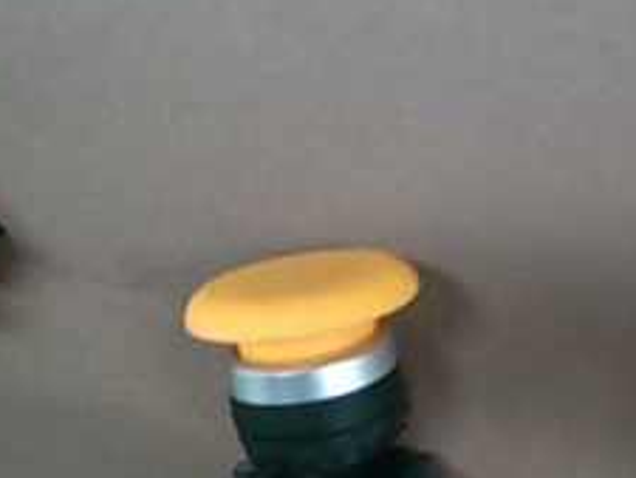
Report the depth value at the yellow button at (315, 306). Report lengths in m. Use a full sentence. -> The yellow button at (315, 306) lies at roughly 0.170 metres from the camera.
